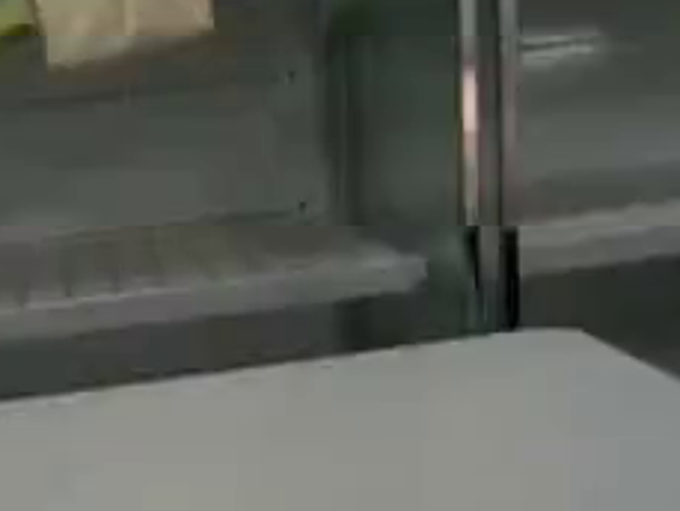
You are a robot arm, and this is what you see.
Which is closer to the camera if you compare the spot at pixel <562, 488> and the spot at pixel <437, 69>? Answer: The spot at pixel <562, 488>
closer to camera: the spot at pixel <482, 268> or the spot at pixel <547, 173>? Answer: The spot at pixel <482, 268>
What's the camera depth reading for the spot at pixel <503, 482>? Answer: 449 millimetres
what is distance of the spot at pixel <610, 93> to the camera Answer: 1643 millimetres
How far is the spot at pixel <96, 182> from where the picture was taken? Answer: 1467 millimetres
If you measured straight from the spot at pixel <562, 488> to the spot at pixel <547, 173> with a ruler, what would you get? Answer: 1231 millimetres
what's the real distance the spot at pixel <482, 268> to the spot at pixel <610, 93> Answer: 630 millimetres
